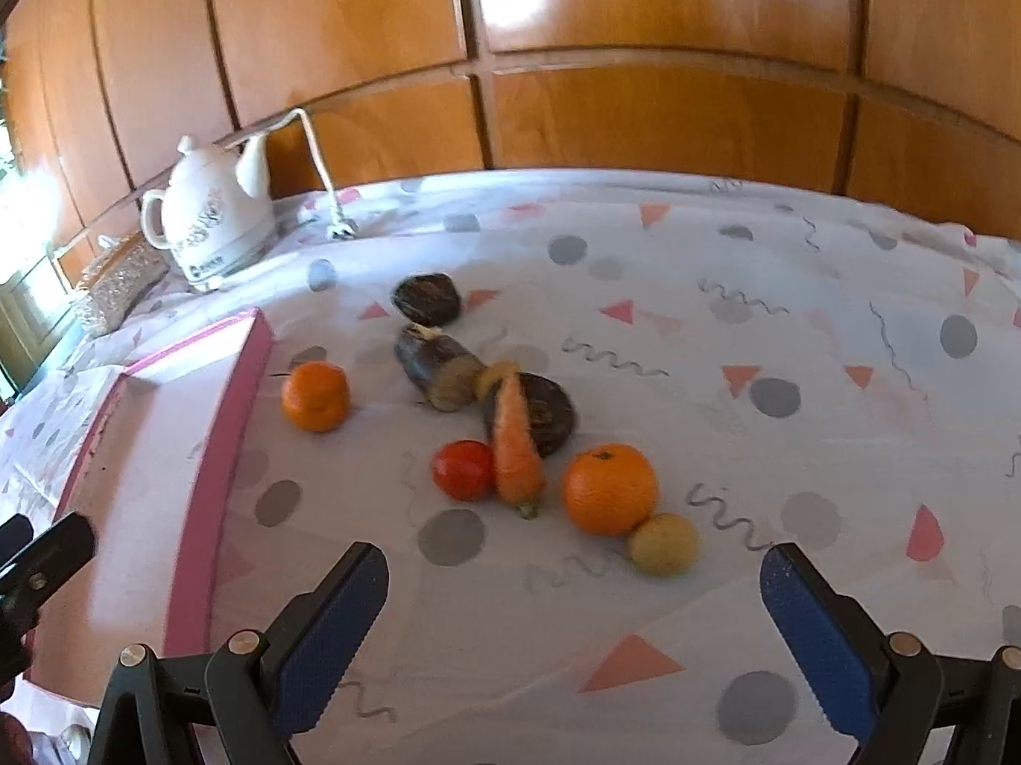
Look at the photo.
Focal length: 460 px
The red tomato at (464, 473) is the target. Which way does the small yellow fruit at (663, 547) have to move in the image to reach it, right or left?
left
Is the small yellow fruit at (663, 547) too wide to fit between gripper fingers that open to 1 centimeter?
yes
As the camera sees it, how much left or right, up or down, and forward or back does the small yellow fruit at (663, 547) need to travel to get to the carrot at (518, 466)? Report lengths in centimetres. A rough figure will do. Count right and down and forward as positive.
-6, -3, +2
